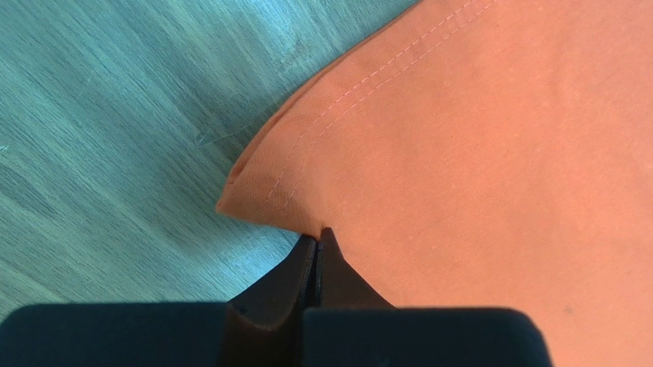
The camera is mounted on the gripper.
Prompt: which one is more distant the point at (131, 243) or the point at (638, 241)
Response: The point at (638, 241) is deeper.

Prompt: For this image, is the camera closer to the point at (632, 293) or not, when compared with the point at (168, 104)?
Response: No

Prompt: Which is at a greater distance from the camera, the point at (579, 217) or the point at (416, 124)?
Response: It would be the point at (579, 217).

